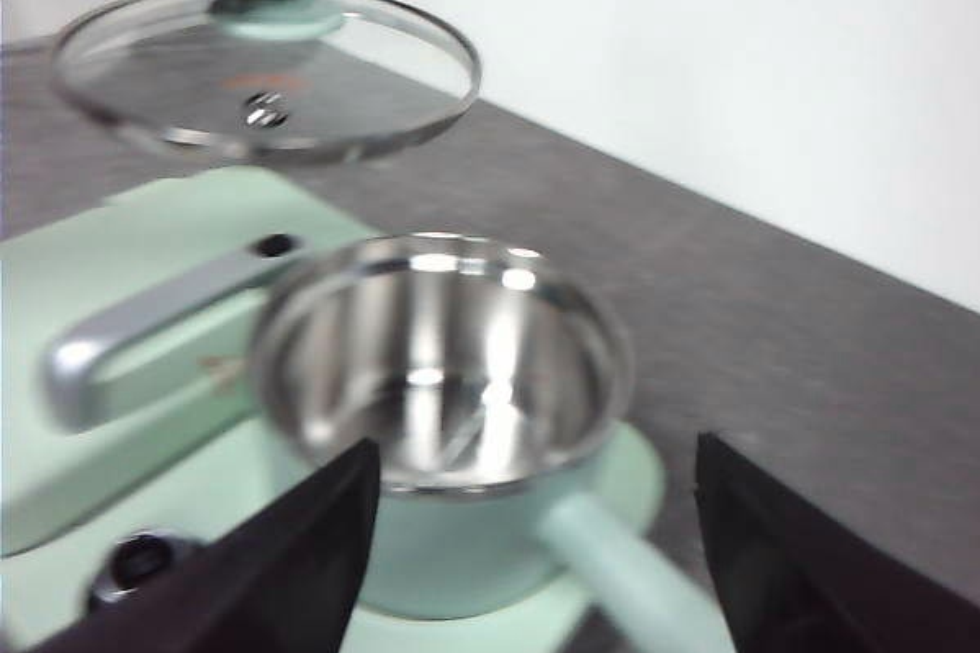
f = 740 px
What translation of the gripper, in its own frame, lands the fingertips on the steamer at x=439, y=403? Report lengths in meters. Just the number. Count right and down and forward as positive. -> [-0.050, 0.119, 0.221]
